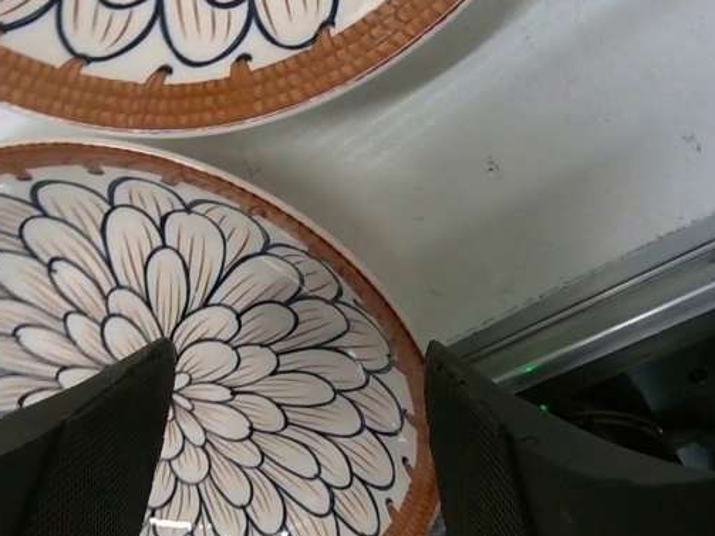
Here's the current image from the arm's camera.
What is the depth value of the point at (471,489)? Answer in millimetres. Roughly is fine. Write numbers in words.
One hundred one millimetres

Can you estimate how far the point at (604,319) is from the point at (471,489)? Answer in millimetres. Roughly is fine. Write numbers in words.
One hundred fifteen millimetres

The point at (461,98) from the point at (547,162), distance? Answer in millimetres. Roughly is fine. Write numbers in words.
Thirty-three millimetres

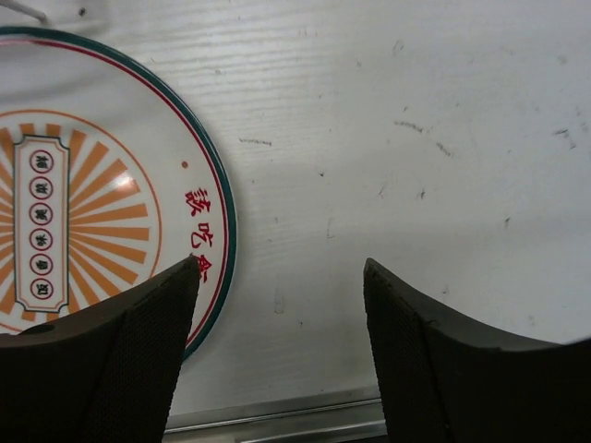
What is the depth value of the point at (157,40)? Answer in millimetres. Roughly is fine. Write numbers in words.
One hundred seventy-two millimetres

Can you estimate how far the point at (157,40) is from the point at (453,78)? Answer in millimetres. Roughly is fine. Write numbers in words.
One hundred forty-seven millimetres

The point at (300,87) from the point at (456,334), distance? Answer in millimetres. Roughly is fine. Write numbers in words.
One hundred forty-two millimetres

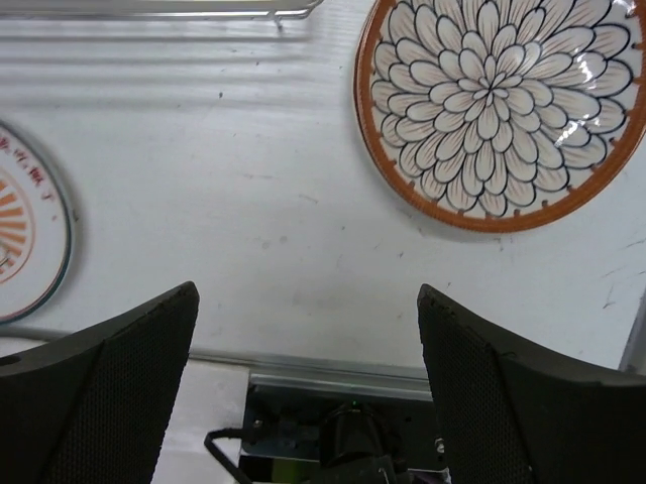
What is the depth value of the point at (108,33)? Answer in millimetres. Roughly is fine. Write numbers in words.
Two hundred eighty-eight millimetres

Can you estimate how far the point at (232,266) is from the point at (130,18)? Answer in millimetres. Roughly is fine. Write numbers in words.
Two hundred one millimetres

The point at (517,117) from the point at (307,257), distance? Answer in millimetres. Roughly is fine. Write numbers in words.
One hundred ninety-six millimetres

